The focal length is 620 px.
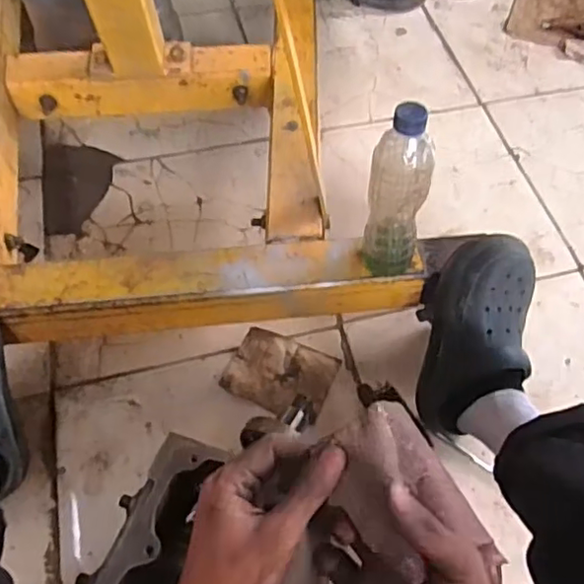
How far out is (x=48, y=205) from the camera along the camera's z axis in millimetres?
1041

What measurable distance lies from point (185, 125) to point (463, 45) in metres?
0.600

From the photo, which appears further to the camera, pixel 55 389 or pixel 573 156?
pixel 573 156

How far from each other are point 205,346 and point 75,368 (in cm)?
17.7

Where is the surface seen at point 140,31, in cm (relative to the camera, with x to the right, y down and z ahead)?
(-20.5, -35.7, 86.5)

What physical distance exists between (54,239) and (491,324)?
27.09 inches

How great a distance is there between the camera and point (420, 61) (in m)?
1.234

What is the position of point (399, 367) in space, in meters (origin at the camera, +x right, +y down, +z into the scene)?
(0.154, 0.108, 0.884)

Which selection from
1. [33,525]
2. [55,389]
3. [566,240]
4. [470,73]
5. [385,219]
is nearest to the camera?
[385,219]

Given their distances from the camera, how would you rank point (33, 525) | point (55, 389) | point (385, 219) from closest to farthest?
point (385, 219) < point (33, 525) < point (55, 389)

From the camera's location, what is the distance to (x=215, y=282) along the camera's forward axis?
2.481ft

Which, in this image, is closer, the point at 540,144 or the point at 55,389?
the point at 55,389

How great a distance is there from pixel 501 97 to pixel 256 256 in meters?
0.686

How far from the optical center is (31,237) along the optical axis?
999 millimetres

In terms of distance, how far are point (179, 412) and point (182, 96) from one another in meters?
0.486

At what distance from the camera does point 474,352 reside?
72.4 cm

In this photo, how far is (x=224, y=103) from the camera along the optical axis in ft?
3.295

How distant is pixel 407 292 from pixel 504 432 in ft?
0.678

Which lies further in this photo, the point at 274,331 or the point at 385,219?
the point at 274,331

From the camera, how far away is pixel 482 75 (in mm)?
1205

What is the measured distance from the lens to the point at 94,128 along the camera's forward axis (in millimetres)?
1140

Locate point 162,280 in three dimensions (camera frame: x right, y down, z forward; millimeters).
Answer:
(-153, -14, 756)

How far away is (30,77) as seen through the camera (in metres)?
0.963
